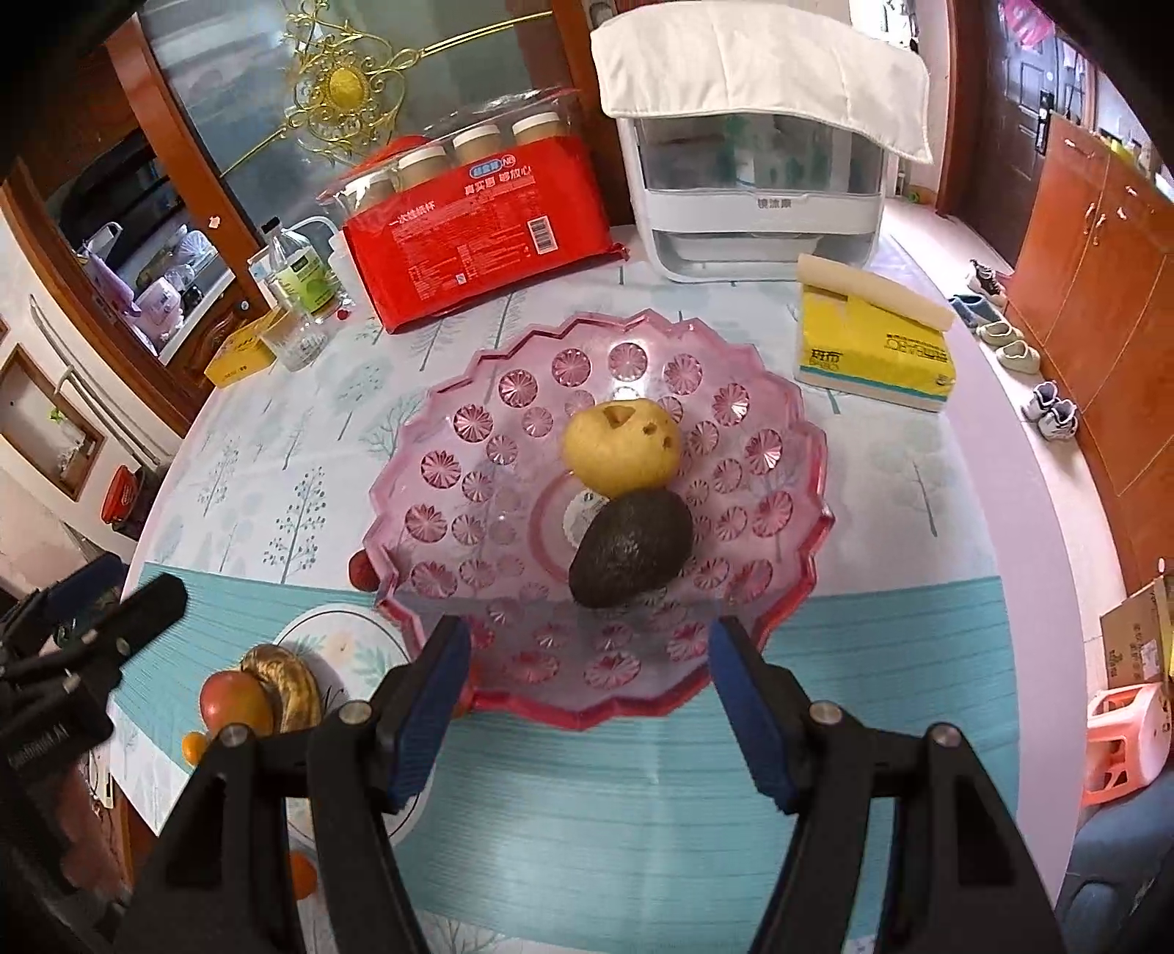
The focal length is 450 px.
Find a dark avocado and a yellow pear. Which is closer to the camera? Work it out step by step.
Dark avocado: pixel (632, 547), depth ≈ 23.7 cm
Yellow pear: pixel (622, 448), depth ≈ 26.1 cm
Depths: 23.7 < 26.1
Closer to the camera: dark avocado
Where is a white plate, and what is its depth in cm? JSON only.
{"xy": [331, 639], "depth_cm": 30.4}
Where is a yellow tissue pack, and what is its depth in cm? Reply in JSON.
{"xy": [874, 346], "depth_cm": 27.3}
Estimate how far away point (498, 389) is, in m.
0.325
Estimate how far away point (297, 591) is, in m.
0.334
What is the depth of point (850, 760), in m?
0.060
